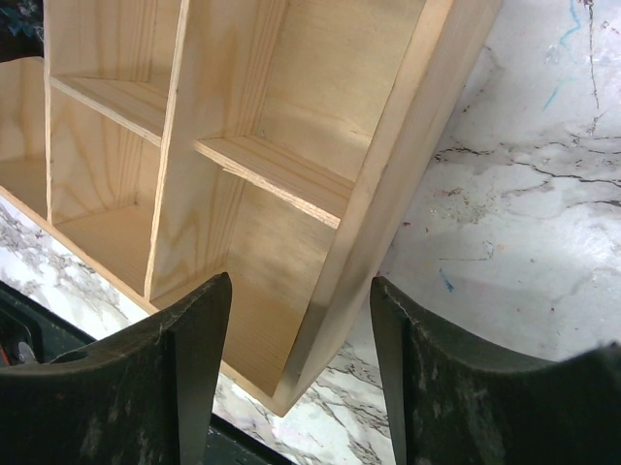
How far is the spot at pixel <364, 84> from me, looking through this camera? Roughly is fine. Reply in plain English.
Estimated at 6 in.
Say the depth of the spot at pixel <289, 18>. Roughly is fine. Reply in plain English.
6 in, roughly.
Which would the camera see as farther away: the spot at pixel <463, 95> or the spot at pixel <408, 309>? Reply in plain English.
The farther one is the spot at pixel <463, 95>.
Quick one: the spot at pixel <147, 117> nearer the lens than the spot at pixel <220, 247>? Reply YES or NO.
YES.
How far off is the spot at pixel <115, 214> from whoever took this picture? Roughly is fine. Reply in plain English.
Approximately 8 in.
